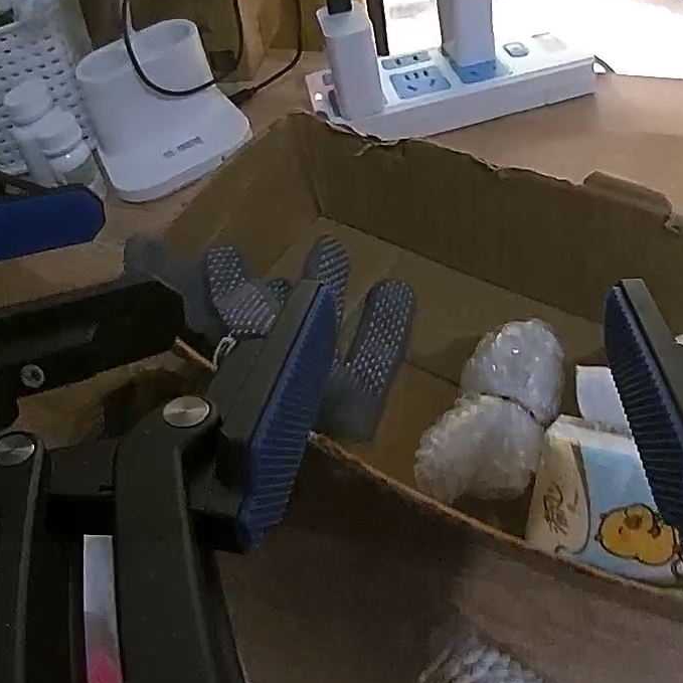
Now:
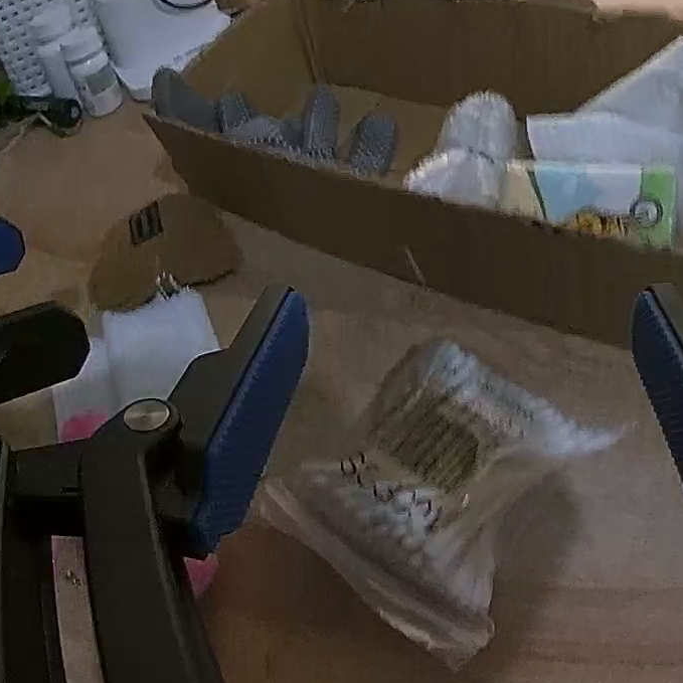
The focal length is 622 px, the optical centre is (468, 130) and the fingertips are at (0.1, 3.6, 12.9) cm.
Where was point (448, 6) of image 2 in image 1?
[487, 176]
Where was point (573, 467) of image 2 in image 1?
out of view
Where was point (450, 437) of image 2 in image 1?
out of view
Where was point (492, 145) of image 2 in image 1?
[533, 392]
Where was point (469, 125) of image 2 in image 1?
[505, 367]
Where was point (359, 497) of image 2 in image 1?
out of view
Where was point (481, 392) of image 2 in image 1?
out of view
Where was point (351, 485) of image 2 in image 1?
out of view
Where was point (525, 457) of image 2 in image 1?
out of view
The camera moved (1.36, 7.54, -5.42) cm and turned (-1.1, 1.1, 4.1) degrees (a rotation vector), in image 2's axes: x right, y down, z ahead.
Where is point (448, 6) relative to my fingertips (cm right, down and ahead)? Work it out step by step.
Same point in image 1: (487, 176)
Lens distortion: small
Without the rotation = (487, 176) rotated by (1.1, -1.1, -4.1) degrees = (478, 163)
Disparity in y = 163 - 6 = 157 px
Pixels from centre = 163 - 130 = 33 px
Depth = (focal length * move down - pixels from centre * move ahead) / disparity = (622 * 7.54 - 33 * (-5.42)) / 157 = (4689.88 - (-178.86)) / 157 = 4868.74 / 157 = 31.0 cm
Right of the camera = (x - centre x) * depth / focal length = (448 - 468) * 31.0 / 622 = -1.0 cm
Down from the camera = (y - centre y) * depth / focal length = (6 - 130) * 31.0 / 622 = -6.2 cm
Offset = (right, down, depth) - fingertips = (-1.0, -6.2, 31.0) - (0.1, 3.6, 12.9) = (-1.1, -9.8, 18.1) cm
Would the fingertips close on that exact spot? no
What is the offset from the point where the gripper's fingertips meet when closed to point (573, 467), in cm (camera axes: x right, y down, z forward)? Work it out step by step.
Same point in image 1: out of view, so can't triangulate
Depth by eye ~ 17.7 cm
Right of the camera ~ 3.4 cm
Down from the camera ~ 10.9 cm
Offset = (right, down, depth) - fingertips = (3.4, 10.9, 17.7) - (0.1, 3.6, 12.9) = (3.3, 7.3, 4.8) cm
Would the fingertips close on that exact spot? no
